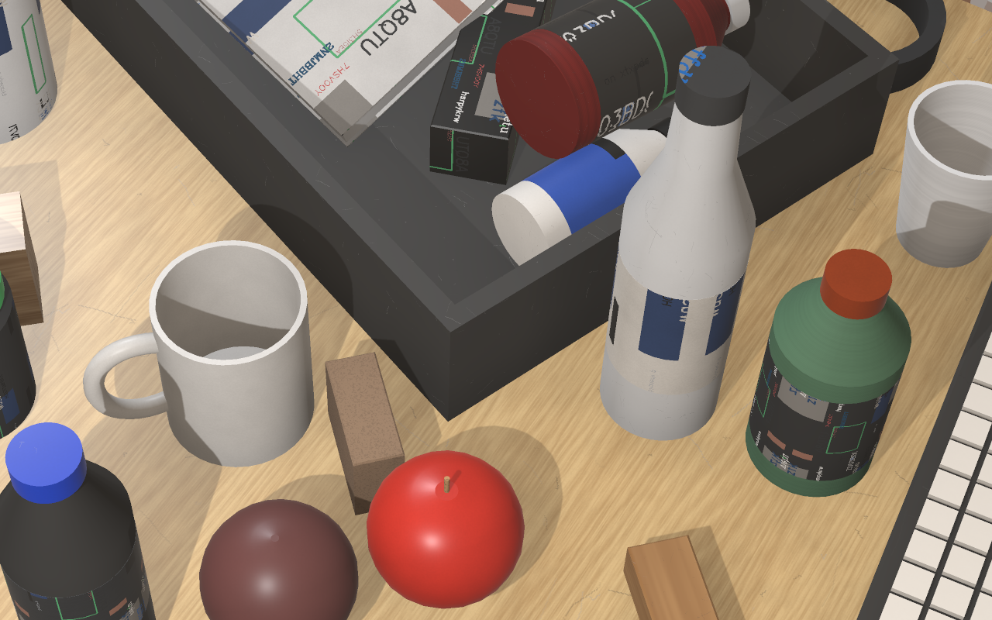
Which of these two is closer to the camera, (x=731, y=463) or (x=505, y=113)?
(x=731, y=463)

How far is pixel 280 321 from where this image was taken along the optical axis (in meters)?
0.97

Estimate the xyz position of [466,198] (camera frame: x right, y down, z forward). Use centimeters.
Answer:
(-1.6, -6.0, 106.3)

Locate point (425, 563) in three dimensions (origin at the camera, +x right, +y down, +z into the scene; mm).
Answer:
(-31, 112, 868)

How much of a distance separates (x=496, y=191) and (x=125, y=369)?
223 millimetres

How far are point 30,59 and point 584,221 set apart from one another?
1.014 feet

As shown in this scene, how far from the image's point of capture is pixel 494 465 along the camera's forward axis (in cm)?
96.3

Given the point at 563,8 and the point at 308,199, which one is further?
the point at 563,8

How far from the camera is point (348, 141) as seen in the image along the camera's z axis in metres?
1.08

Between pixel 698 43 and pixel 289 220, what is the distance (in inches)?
9.18

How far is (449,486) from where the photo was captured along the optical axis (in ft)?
2.87

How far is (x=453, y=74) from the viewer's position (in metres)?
1.07

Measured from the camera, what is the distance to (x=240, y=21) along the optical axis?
42.87 inches

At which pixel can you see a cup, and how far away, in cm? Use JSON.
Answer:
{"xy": [940, 193], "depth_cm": 99.6}

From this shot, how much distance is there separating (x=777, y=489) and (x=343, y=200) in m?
0.26

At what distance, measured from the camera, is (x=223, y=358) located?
99.1 cm

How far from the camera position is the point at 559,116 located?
100.1 centimetres
